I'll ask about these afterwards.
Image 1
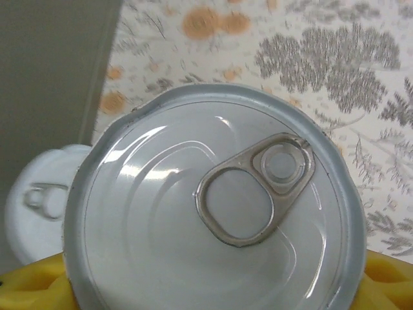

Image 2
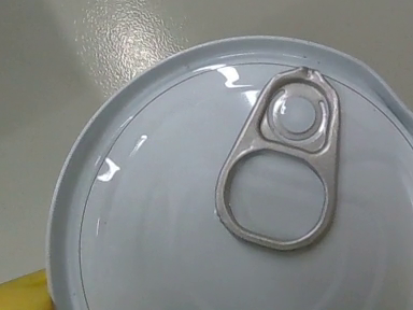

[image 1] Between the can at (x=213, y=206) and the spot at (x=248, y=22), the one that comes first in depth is the can at (x=213, y=206).
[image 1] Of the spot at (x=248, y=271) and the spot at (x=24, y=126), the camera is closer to the spot at (x=248, y=271).
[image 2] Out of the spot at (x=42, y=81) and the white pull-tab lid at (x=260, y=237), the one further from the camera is the spot at (x=42, y=81).
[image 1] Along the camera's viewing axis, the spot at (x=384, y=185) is 9.8in out.
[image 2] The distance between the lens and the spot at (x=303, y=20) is 6.2in.
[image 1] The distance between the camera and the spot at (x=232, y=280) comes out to 2.5in.
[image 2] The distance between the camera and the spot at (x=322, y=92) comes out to 3.0in.
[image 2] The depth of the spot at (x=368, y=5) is 6.1in.
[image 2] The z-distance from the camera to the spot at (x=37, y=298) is 3.1in.
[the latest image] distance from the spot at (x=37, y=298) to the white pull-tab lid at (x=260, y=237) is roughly 1.6in
